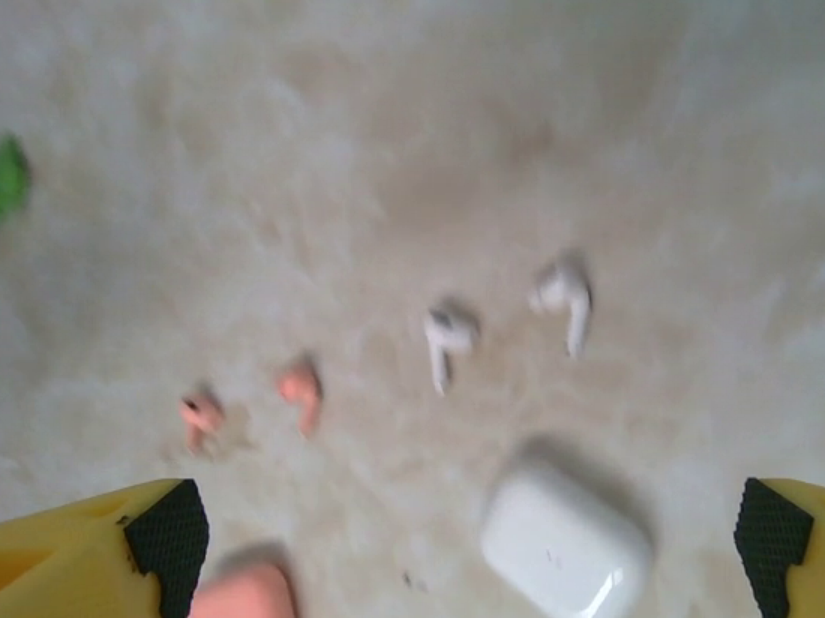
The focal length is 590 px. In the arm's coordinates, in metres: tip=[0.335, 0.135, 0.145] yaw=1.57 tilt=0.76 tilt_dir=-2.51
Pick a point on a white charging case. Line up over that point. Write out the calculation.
White charging case: at (561, 548)
Going straight down, the gripper lands at: (658, 429)
Offset right in the picture ≈ -0.035 m
Offset up in the picture ≈ -0.043 m
Picture right, in the arm's axes = (cos(yaw), sin(yaw)) = (cos(1.57), sin(1.57)) = (0.001, 1.000)
Picture up, in the arm's axes = (-sin(yaw), cos(yaw)) = (-1.000, 0.001)
Move = offset right × picture right + offset up × picture up = -0.035 × (0.001, 1.000) + (-0.043) × (-1.000, 0.001) = (0.043, -0.035) m
Target = tip + move = (0.335, 0.135) + (0.043, -0.035) = (0.378, 0.100) m
Length of the move = √(0.043² + (-0.035)²) = 0.055 m
Lined up to begin with (within 0.02 m)? 0.055 ≥ 0.02, so no
